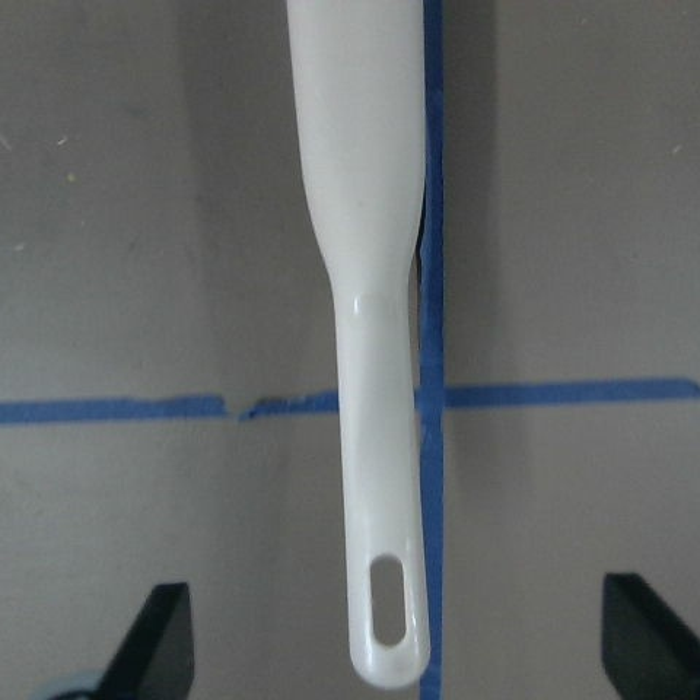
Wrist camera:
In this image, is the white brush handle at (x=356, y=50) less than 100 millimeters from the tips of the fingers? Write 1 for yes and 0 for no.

0

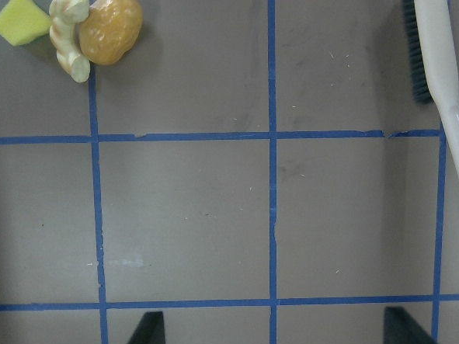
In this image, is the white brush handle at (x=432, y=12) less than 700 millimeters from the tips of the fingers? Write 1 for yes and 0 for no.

1

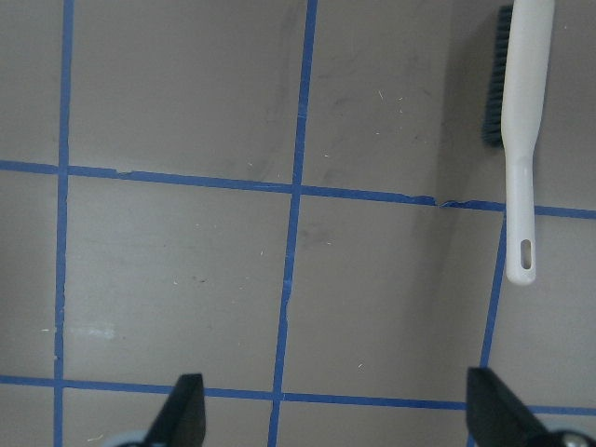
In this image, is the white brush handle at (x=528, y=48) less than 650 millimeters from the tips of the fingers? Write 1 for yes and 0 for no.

1

